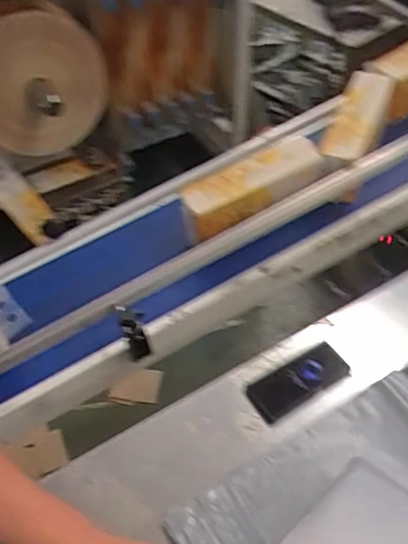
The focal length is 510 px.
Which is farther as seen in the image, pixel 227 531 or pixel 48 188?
pixel 48 188

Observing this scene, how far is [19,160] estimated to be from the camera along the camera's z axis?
201.5cm

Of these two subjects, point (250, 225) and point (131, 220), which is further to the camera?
point (131, 220)

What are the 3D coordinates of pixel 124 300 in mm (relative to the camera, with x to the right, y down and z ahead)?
(-157, 59, 1018)

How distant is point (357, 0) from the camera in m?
2.028

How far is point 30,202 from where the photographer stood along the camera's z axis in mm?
1988

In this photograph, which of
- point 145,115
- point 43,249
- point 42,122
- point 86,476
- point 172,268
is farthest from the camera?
point 145,115

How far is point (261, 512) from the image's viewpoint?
651 millimetres

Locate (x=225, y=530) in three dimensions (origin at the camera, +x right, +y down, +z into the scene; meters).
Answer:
(0.028, 0.338, 0.638)

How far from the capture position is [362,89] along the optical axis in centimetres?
135.9

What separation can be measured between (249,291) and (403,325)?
1.153ft

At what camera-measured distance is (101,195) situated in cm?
208.1

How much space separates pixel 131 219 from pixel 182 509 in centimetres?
76.8

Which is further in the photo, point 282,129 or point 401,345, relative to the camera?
point 282,129

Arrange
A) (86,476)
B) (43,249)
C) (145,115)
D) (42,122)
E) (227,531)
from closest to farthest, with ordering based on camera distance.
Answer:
(227,531), (86,476), (43,249), (42,122), (145,115)

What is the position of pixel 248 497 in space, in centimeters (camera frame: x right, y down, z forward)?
(6.1, 30.8, 67.0)

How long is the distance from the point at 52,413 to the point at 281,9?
224.2cm

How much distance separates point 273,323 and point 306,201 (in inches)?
33.21

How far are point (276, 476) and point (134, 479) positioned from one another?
20.0 centimetres

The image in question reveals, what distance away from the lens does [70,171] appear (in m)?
2.068

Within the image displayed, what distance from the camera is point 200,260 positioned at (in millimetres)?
1082

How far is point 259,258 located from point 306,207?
16.2 centimetres

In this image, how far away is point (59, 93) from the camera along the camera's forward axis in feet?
5.793
